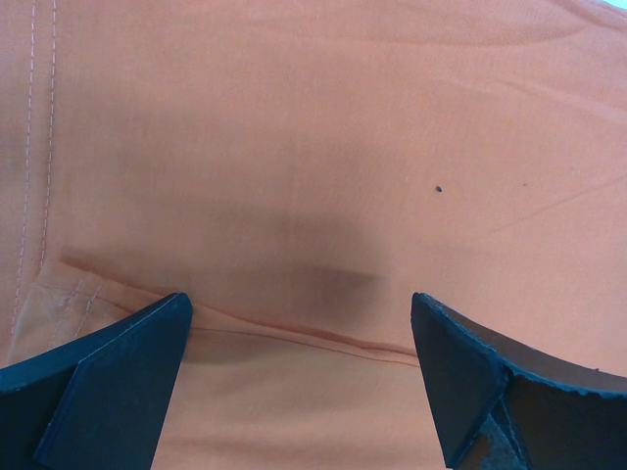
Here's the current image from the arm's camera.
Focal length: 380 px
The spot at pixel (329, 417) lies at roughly 18.3 cm from the camera.
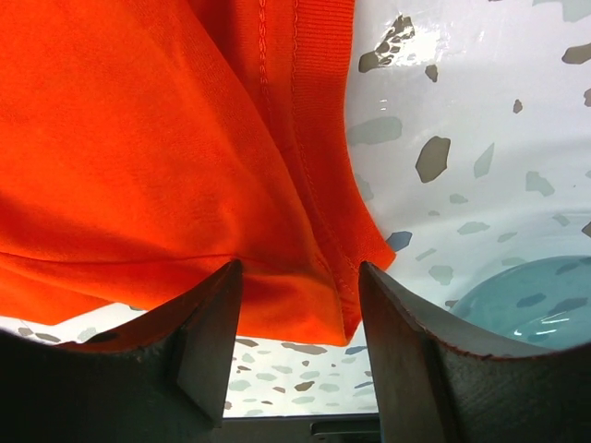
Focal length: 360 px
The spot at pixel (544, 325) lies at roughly 22.5 cm from the camera.
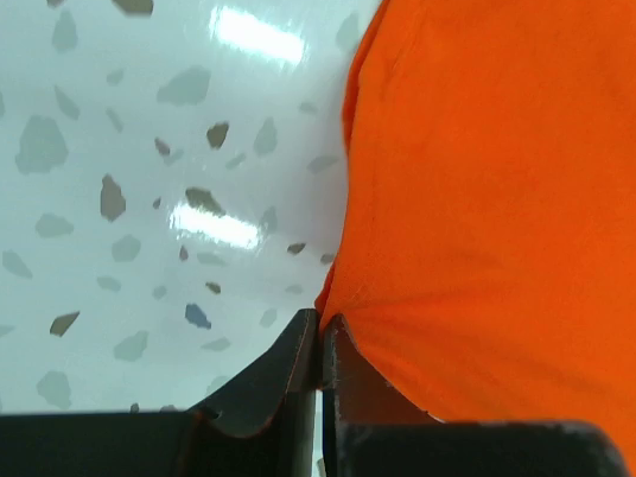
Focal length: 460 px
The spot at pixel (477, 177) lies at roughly 20.8 cm from the camera.
